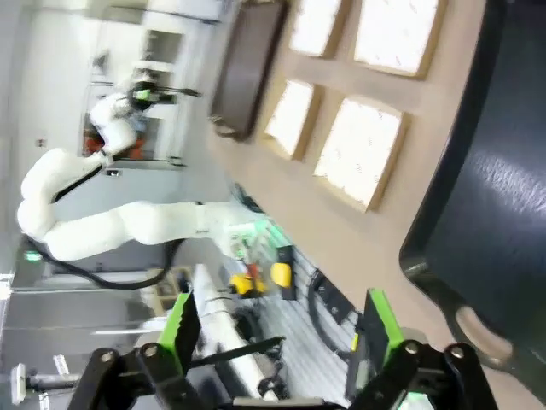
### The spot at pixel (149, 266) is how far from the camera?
446.9 cm

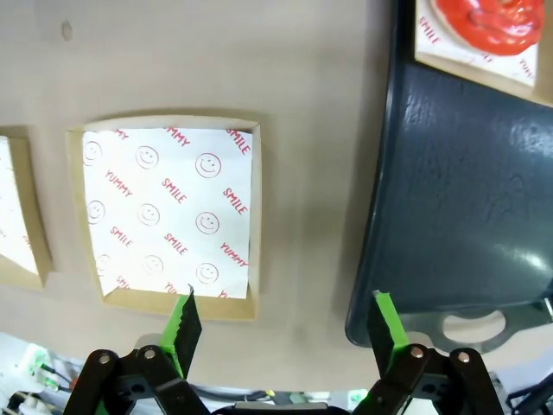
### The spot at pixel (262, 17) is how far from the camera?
17.1 cm

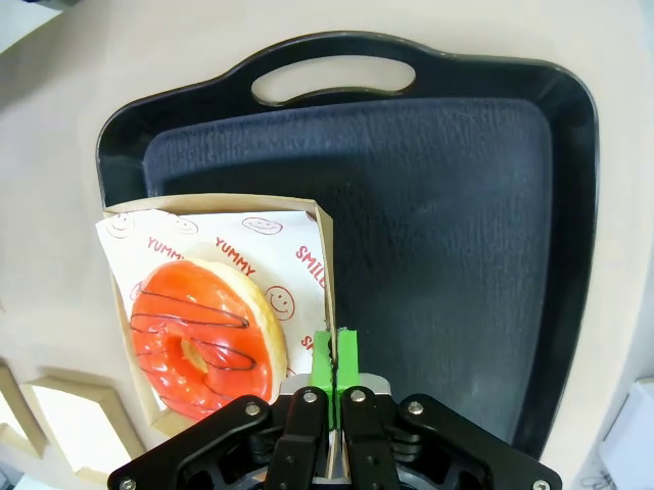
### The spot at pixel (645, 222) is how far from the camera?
19.1 cm

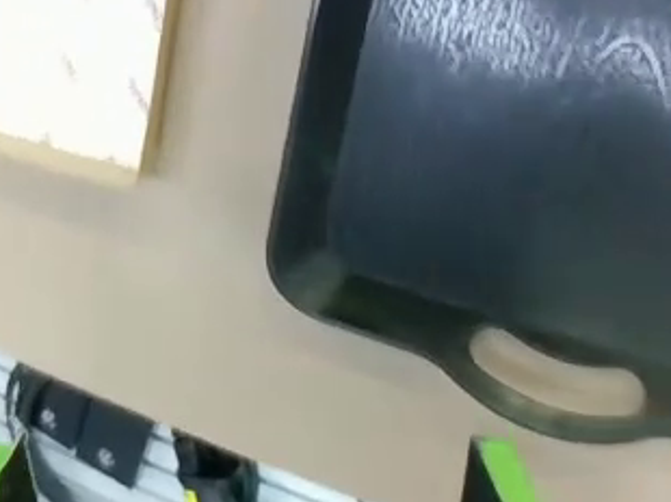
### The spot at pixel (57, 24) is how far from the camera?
38.6 cm

